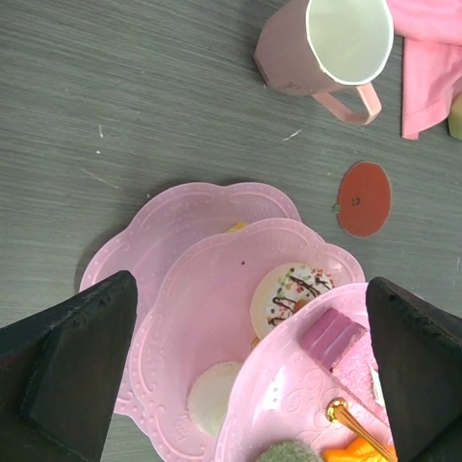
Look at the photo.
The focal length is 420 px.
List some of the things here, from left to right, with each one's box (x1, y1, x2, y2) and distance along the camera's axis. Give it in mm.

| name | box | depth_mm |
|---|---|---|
| pink scalloped plate | [80, 183, 300, 432] | 378 |
| pink scalloped plate | [127, 218, 365, 462] | 297 |
| pink scalloped plate | [215, 283, 392, 462] | 212 |
| pink mug | [254, 0, 394, 125] | 363 |
| gold spoon | [326, 398, 398, 462] | 229 |
| orange round slice | [336, 162, 392, 237] | 481 |

